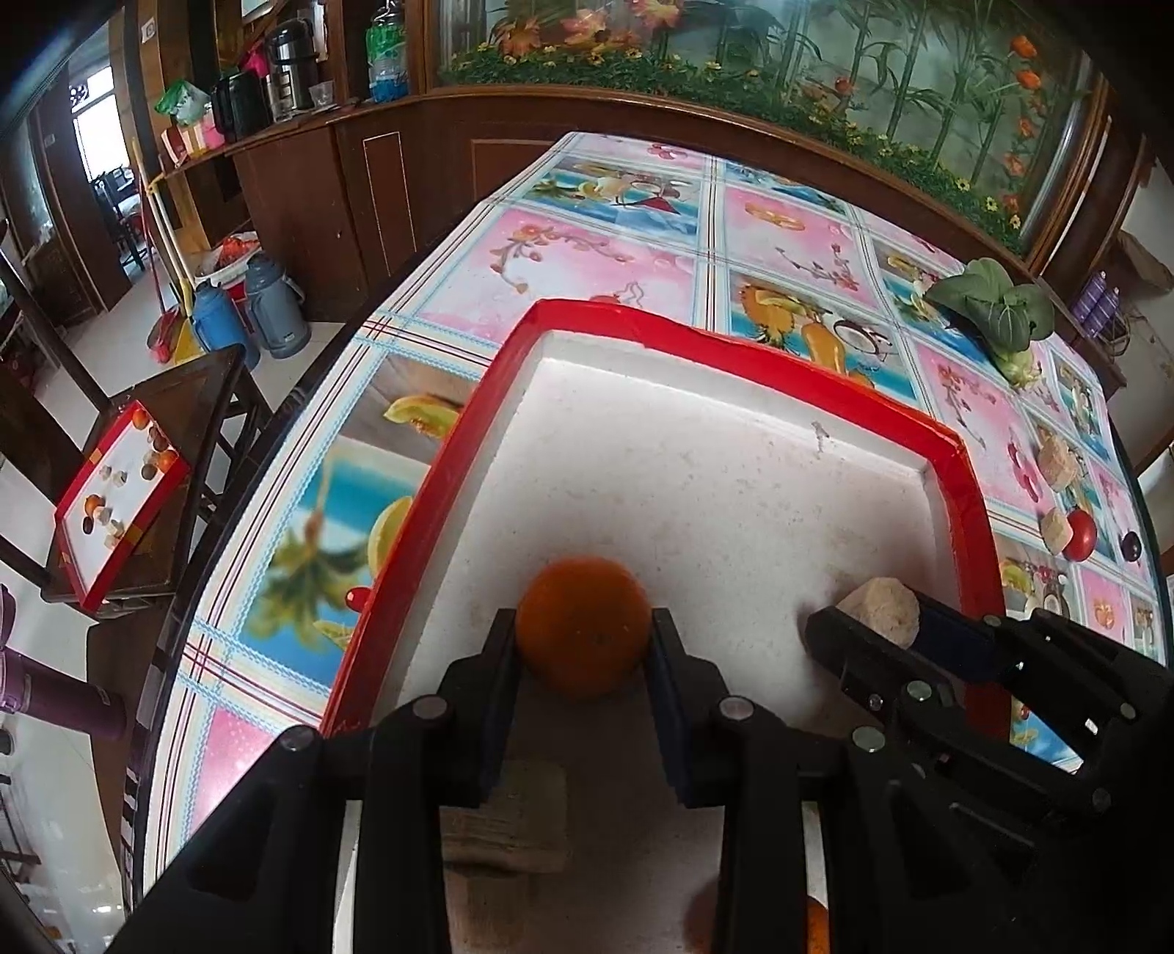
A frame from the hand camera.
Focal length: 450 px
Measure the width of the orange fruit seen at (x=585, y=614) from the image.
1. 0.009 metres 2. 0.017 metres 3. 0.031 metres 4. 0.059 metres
3

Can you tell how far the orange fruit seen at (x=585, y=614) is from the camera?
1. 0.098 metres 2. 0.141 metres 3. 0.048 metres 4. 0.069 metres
1

